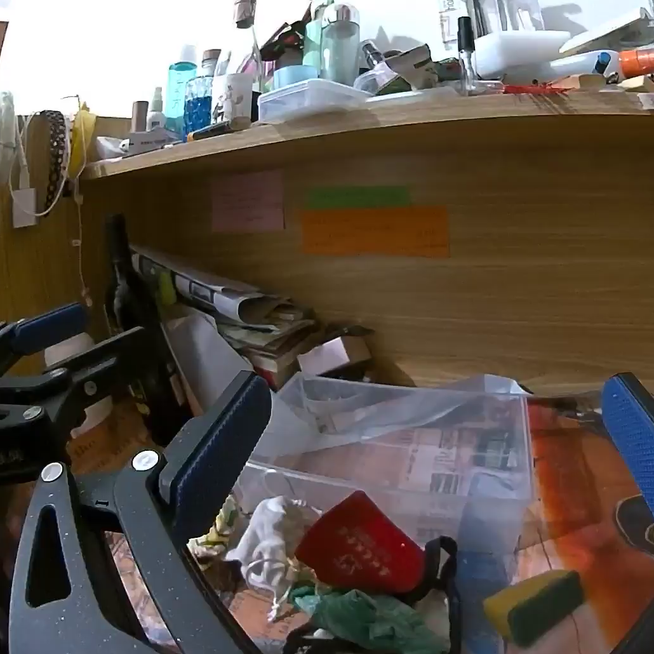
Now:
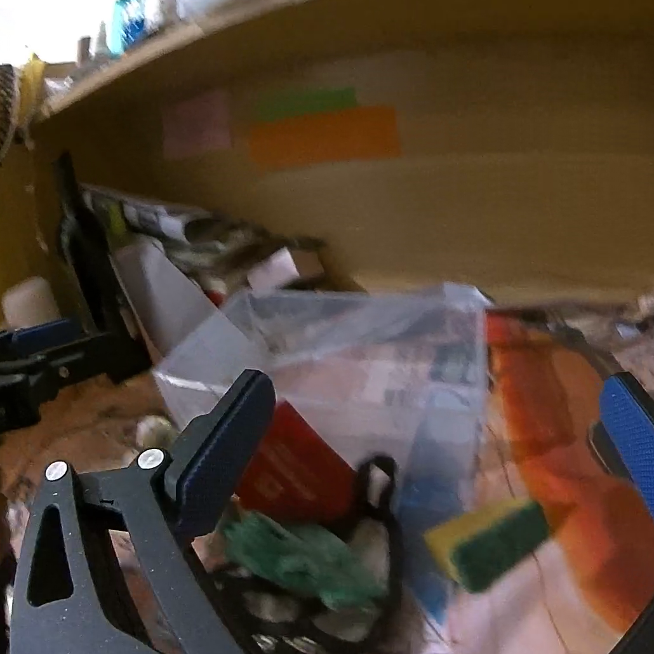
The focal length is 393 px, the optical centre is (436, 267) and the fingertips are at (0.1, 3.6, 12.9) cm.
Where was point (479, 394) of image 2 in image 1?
[520, 479]
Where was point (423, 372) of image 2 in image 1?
[467, 457]
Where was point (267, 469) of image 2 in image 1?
[345, 548]
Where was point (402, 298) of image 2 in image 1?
[445, 388]
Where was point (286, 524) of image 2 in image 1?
[372, 597]
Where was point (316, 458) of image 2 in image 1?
[389, 540]
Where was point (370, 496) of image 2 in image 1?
[438, 573]
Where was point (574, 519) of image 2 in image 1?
[605, 586]
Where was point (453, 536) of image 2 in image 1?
[506, 602]
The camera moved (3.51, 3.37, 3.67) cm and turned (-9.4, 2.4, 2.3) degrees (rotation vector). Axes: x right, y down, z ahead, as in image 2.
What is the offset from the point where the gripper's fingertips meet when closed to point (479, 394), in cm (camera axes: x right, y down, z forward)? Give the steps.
Match in image 1: (520, 479)
Lens distortion: too large to triangulate
Depth by eye ≈ 24.0 cm
Right of the camera ≈ 2.7 cm
Down from the camera ≈ 8.1 cm
From the fingertips = (right, down, depth) − fingertips = (2.7, 8.1, 24.0) − (0.1, 3.6, 12.9) = (2.6, 4.5, 11.1) cm
Would closing now pinch that exact spot? no
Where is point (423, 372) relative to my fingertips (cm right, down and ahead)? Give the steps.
Match in image 1: (467, 457)
Lens distortion: too large to triangulate
Depth by eye ≈ 37.4 cm
Right of the camera ≈ -1.3 cm
Down from the camera ≈ 10.2 cm
From the fingertips = (right, down, depth) − fingertips = (-1.3, 10.2, 37.4) − (0.1, 3.6, 12.9) = (-1.4, 6.6, 24.5) cm
Would closing now pinch that exact spot? no
